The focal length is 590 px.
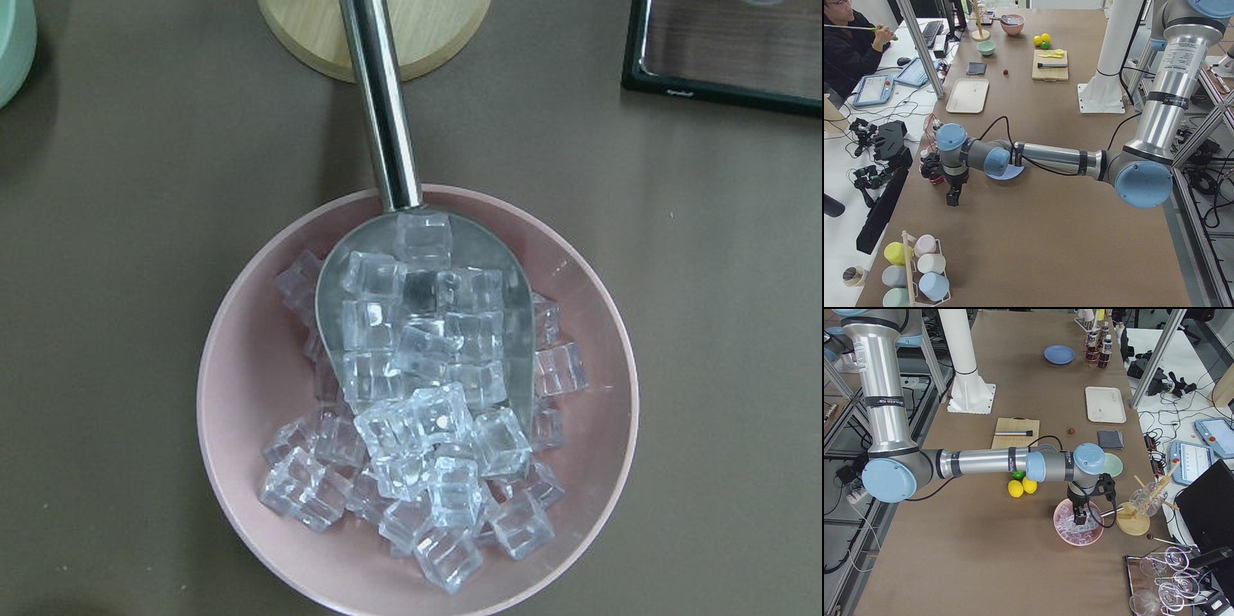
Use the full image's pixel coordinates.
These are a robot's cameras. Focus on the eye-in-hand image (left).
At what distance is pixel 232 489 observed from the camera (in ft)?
0.903

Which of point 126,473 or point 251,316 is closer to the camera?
point 251,316

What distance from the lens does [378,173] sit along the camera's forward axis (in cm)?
25.0

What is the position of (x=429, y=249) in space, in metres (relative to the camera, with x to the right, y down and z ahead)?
(0.008, -0.026, 0.274)

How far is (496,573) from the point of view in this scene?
0.286 meters

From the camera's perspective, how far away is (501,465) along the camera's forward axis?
275mm

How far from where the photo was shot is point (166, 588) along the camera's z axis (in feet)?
1.184

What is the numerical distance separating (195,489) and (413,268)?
8.07 inches

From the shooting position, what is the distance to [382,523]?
29.3cm

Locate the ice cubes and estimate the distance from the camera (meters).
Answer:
[429,423], 0.276 meters

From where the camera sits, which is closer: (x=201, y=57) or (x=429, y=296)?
(x=429, y=296)

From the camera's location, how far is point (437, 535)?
288mm

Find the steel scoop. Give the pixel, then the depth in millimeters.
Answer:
(382,101), 240 millimeters

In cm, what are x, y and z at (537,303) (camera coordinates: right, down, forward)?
(6.6, -0.1, 31.5)

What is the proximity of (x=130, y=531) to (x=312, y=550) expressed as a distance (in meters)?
0.143

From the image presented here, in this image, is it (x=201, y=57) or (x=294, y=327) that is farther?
(x=201, y=57)

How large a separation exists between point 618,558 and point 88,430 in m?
0.334

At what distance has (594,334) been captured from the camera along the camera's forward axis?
0.975ft

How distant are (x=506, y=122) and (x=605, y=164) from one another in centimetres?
6.7
